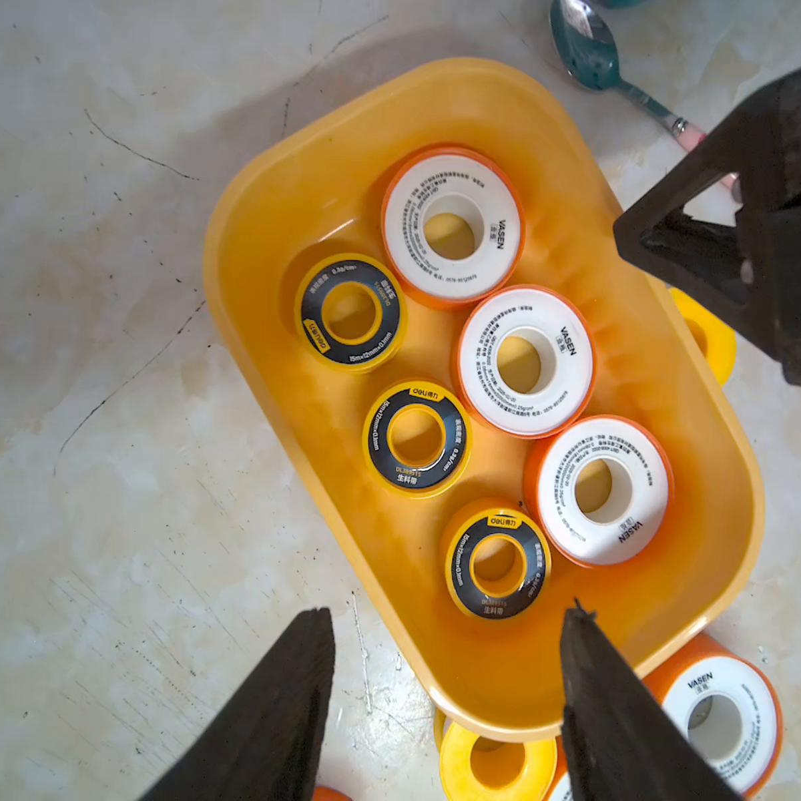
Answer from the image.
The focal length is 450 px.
Q: Nudge the smaller yellow spools at (x=418, y=478) a little rightward in the picture: are the orange-rimmed spools at (x=567, y=346) and the smaller yellow spools at (x=418, y=478) then closer together or further apart?
A: Closer together.
Q: If the orange-rimmed spools at (x=567, y=346) were turned to face the smaller yellow spools at (x=418, y=478), would it be facing to the right or left in the photo?
A: Left.
